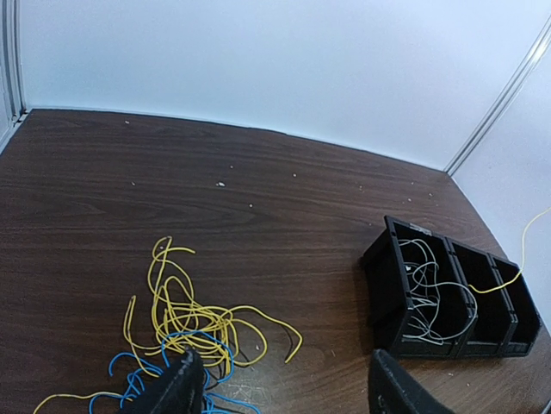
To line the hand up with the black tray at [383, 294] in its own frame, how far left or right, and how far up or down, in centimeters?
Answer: right by 12.1 cm, down by 14.0 cm
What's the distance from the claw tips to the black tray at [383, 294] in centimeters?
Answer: 27.5 cm
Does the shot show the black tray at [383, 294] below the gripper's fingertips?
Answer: no
